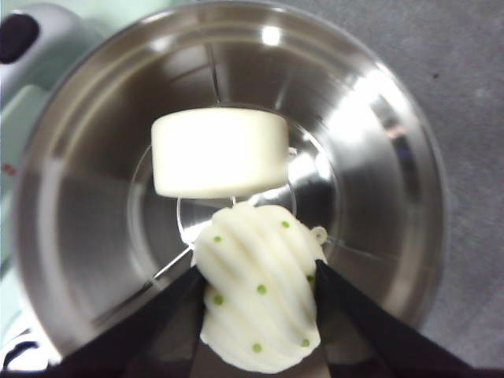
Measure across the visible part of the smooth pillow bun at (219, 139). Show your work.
Physical size: about 3.5 cm
Edge pixels: (218, 106), (223, 197)
Size in the image = sqrt((223 - 218)^2 + (197 - 106)^2) = 91 px
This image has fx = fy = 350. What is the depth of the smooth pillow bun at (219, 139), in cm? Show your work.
Depth = focal length * physical size / size in the image = 350 * 3.5 / 91 = 13.5 cm
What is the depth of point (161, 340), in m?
0.081
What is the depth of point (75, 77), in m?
0.121
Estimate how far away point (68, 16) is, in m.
0.152
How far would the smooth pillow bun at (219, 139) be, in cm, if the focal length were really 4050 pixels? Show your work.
Depth = focal length * physical size / size in the image = 4050 * 3.5 / 91 = 155.8 cm
